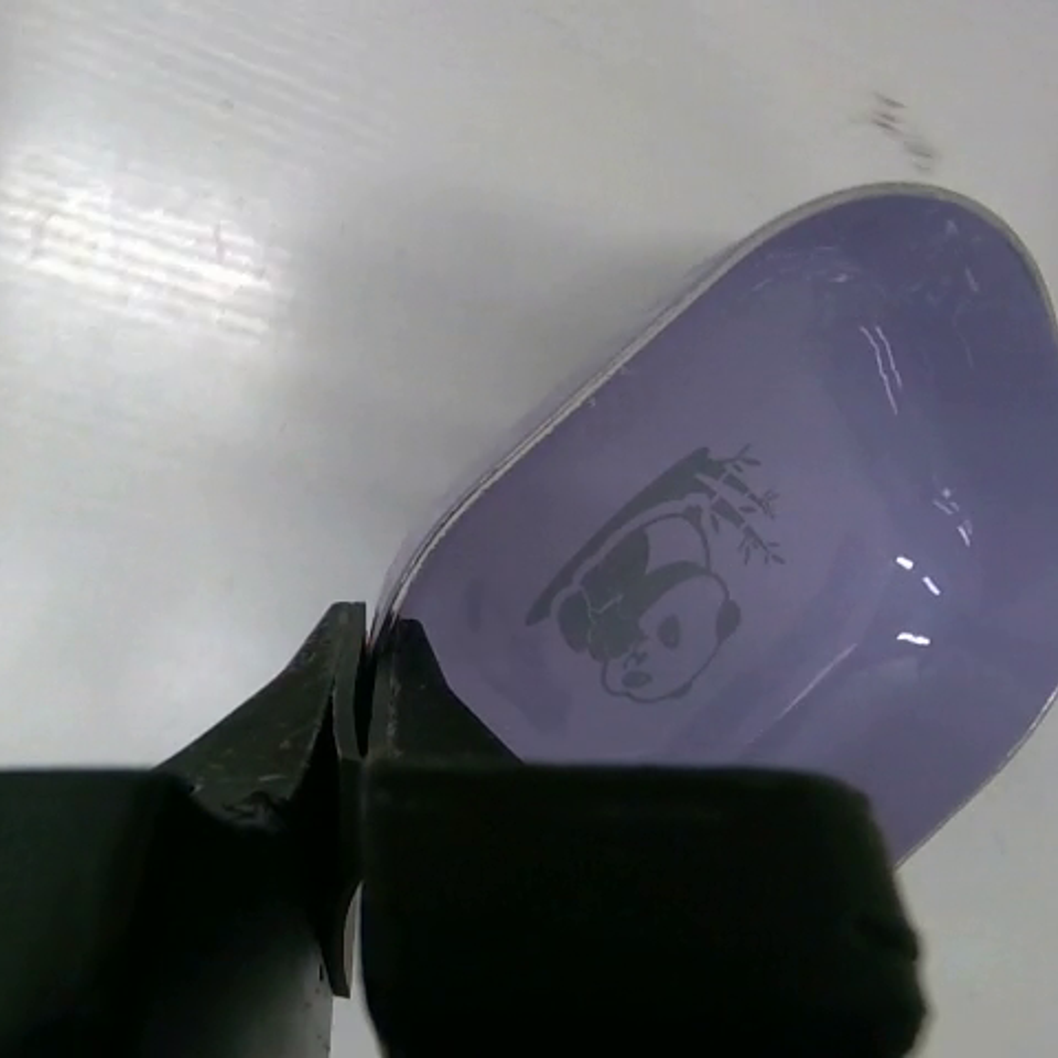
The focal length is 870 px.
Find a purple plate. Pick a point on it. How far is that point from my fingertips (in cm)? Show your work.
Where the fingertips would meet: at (374, 634), depth ≈ 14.9 cm
Purple plate: at (803, 538), depth ≈ 18.7 cm
Ahead = object depth − fingertip depth = 18.7 − 14.9 = 3.8 cm
Right of the fingertips ≈ 9.1 cm
Down from the fingertips ≈ -1.6 cm
Total distance = √(ahead² + right² + down²) = √(3.8² + 9.1² + (-1.6)²) = 10.0 cm
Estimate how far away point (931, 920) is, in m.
0.293
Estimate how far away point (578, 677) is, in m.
0.183
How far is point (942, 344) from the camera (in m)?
0.169
